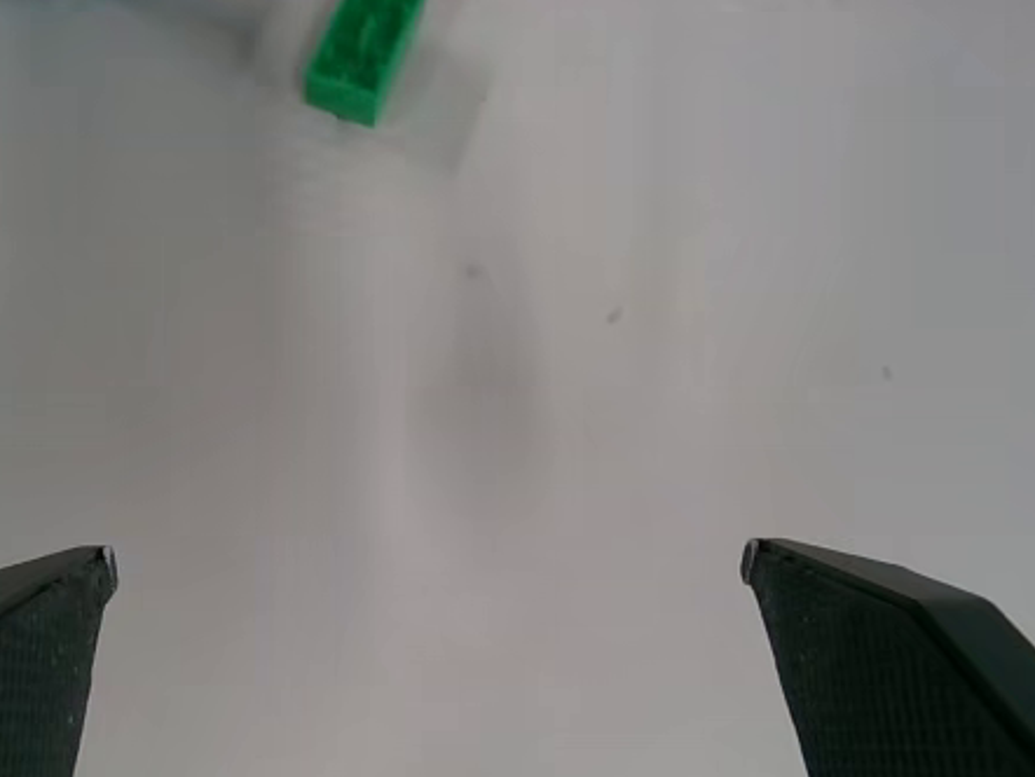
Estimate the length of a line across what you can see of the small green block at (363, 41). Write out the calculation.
Physical size ≈ 1.8 cm
Edges: (327, 25), (402, 59)
Size in the image = √((402 - 327)² + (59 - 25)²) = 82 px
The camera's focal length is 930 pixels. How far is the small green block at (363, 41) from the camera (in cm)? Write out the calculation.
Distance from the camera = focal length × physical size / size in the image = 930 × 1.8 / 82 = 20.4 cm
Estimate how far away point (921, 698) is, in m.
0.071
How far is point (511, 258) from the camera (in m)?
0.199
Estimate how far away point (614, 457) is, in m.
0.189
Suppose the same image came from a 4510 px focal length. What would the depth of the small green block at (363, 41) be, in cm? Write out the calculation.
Distance from the camera = focal length × physical size / size in the image = 4510 × 1.8 / 82 = 99.0 cm
